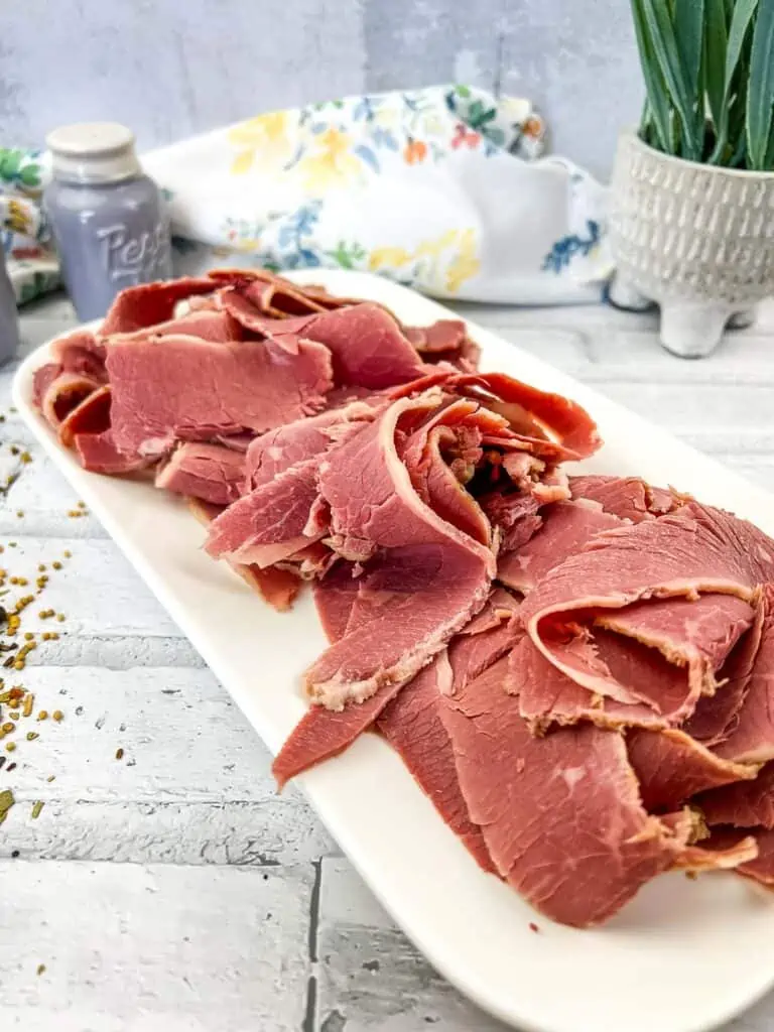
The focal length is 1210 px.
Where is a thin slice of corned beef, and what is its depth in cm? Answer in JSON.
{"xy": [393, 574], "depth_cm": 42.7}
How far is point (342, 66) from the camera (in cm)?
65.2
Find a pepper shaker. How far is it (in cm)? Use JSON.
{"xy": [104, 215], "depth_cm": 58.7}
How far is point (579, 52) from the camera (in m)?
0.64
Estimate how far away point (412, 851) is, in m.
0.37
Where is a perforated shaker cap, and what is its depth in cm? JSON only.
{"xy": [93, 152], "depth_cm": 56.6}
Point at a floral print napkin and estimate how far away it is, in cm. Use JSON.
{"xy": [391, 198], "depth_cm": 64.1}
